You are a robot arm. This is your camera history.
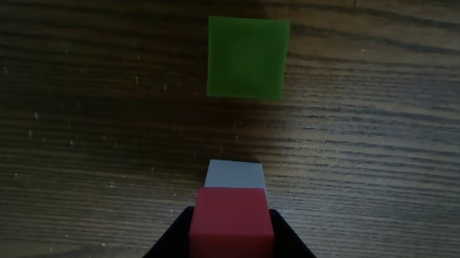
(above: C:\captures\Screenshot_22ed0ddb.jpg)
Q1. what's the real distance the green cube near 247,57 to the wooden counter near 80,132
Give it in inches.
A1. 3.6 in

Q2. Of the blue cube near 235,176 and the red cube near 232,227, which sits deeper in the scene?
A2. the blue cube

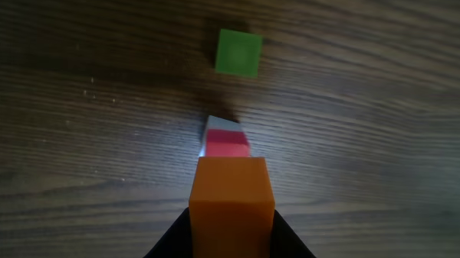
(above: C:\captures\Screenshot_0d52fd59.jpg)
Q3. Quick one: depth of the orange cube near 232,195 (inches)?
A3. 3.2 in

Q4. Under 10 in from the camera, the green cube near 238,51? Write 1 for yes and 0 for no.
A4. 1

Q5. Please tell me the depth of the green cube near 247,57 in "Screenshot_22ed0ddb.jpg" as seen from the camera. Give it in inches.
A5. 3.2 in

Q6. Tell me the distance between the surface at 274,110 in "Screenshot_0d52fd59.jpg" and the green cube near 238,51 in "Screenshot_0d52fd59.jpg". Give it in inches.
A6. 2.3 in

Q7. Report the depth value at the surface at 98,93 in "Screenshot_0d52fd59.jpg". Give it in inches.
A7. 7.0 in

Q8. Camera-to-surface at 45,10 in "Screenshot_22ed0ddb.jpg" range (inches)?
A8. 4.1 in

